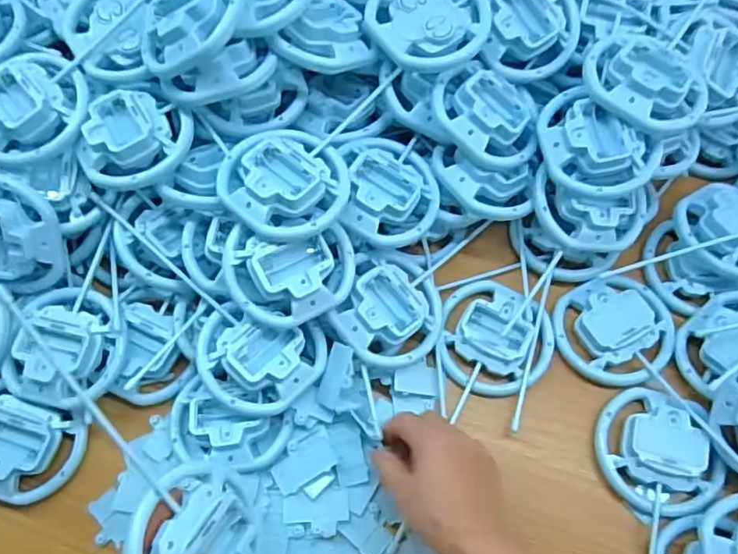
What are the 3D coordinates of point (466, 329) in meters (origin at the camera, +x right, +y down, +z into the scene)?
(0.086, 0.048, 0.531)

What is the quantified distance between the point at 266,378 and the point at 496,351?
20.0cm

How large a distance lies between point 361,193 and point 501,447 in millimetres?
248

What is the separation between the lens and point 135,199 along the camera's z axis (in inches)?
21.82

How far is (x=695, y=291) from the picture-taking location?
1.827 ft

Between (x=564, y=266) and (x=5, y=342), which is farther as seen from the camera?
(x=564, y=266)

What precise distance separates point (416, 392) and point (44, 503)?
1.067 ft

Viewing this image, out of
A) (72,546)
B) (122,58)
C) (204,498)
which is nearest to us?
(204,498)

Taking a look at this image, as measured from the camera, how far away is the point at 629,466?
1.598 feet

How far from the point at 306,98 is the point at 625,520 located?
460 mm

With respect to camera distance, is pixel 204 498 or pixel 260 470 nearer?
pixel 204 498

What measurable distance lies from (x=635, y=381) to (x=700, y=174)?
26.0 centimetres

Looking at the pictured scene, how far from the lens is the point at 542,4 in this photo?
54.0 centimetres

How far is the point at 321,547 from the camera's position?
1.546 feet

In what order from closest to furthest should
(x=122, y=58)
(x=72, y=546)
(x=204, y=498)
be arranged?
(x=204, y=498) < (x=72, y=546) < (x=122, y=58)

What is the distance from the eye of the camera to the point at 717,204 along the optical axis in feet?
1.798

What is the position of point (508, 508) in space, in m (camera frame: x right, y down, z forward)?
(0.115, 0.192, 0.489)

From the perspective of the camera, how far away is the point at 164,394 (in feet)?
1.741

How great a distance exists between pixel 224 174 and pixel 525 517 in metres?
0.374

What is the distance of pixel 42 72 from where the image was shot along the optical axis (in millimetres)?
523

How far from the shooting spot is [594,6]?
0.564 metres

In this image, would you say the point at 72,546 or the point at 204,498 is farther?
the point at 72,546

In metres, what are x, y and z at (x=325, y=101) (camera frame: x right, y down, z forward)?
(-0.040, -0.161, 0.561)
